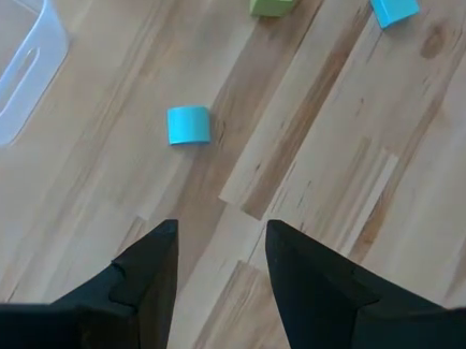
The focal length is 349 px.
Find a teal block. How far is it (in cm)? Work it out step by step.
Location: (189, 126)
Edge pixels: (168, 126), (209, 123)
Size in pixels = √((209 − 168)² + (126 − 123)²) = 41 px
Physical size ≈ 3.6 cm
Distance from the camera = focal length × physical size / size in pixels = 349 × 3.6 / 41 = 30.6 cm
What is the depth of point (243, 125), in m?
0.31
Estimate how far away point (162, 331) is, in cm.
7.7
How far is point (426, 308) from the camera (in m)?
0.06
